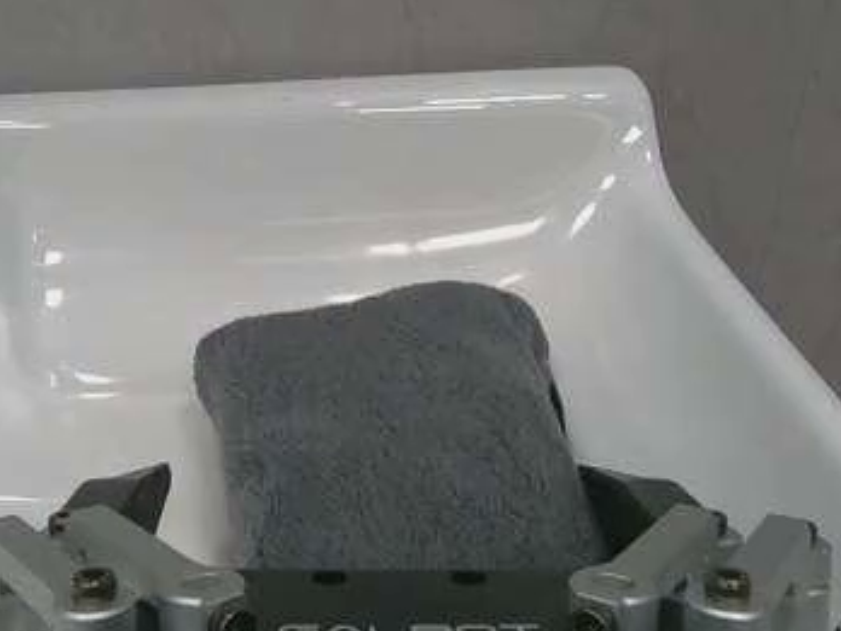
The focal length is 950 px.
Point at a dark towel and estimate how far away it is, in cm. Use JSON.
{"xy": [392, 433], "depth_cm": 21.1}
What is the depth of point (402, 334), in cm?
24.3
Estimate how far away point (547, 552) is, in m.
0.181
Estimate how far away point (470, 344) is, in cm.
23.7
